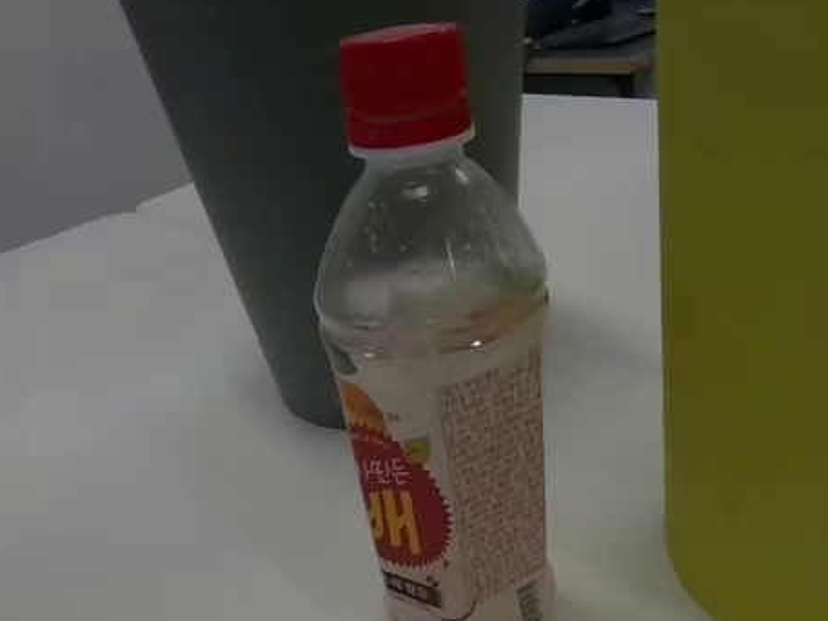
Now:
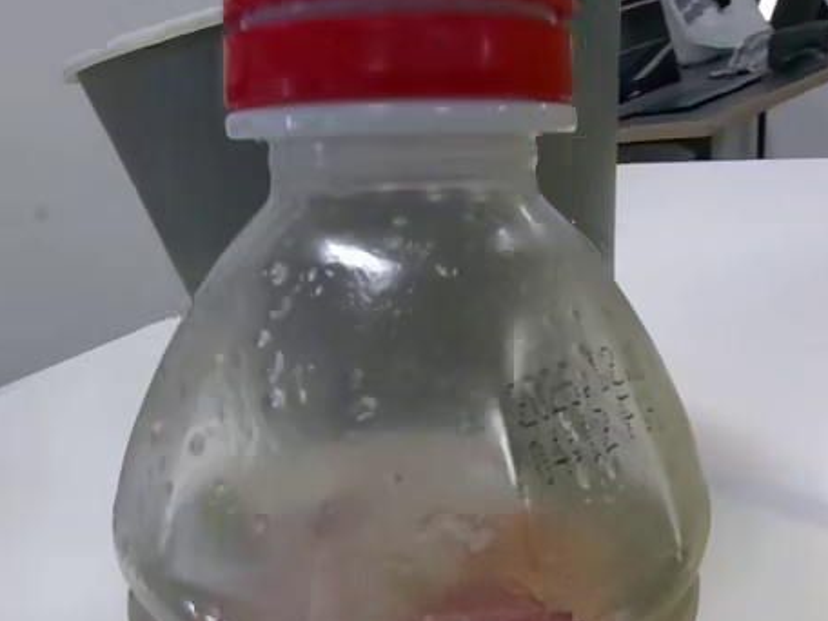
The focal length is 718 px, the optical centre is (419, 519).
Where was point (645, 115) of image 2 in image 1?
[575, 48]
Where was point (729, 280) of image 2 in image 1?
[619, 203]
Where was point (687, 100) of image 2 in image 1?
[614, 36]
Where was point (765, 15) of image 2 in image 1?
out of view
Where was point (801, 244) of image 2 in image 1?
hidden
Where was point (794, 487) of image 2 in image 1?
[641, 357]
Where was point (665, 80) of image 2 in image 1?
[597, 13]
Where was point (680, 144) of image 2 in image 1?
[604, 79]
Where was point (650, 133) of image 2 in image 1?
[578, 66]
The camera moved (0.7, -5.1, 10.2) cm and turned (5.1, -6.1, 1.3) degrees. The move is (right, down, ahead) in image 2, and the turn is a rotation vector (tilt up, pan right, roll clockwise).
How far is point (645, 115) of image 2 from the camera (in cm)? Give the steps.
Same point in image 1: (575, 48)
Lens distortion: too large to triangulate
Estimated depth ≈ 164.5 cm
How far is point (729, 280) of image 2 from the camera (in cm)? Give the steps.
Same point in image 1: (619, 203)
Lens distortion: small
Without the rotation = (619, 203) rotated by (-5.1, 6.1, -1.3) degrees = (689, 262)
Shift in x = 689 − 729 = -40 px
Pixels from centre = 689 − 419 = 270 px
Depth = (focal length × move right − pixels from centre × move ahead) ÷ shift = (718 × 0.7 − 270 × 10.2) ÷ (-40) = (502.6 − 2754) ÷ (-40) = -2251.4 ÷ (-40) = 56.3 cm
